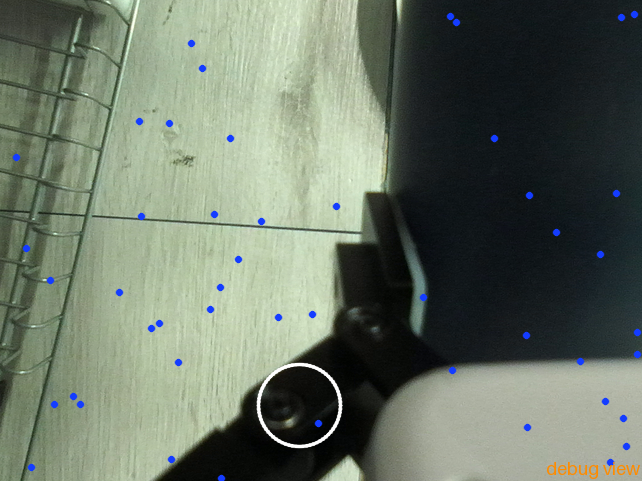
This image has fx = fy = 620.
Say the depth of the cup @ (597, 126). 10.0 centimetres.
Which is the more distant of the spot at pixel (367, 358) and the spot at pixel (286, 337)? The spot at pixel (286, 337).
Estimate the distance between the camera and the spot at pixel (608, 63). 9.4 centimetres.
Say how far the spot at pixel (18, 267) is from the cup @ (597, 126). 37.1 centimetres.
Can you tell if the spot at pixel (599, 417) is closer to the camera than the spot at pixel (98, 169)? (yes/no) Yes.
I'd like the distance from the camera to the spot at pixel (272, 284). 40.7 centimetres.
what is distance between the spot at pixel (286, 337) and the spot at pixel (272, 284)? 3.7 centimetres.
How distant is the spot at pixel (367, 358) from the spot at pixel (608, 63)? 5.9 centimetres.
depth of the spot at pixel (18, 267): 38.4 centimetres.
